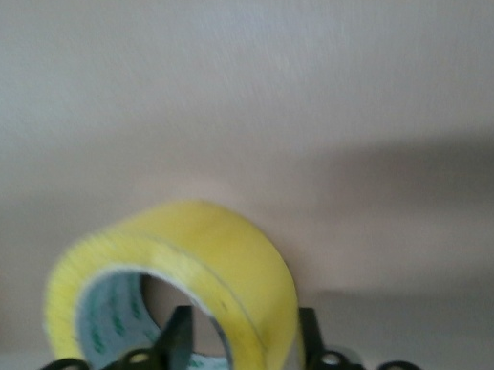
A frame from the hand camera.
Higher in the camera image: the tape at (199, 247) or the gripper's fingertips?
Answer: The tape at (199, 247)
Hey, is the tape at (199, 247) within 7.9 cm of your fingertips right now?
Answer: Yes
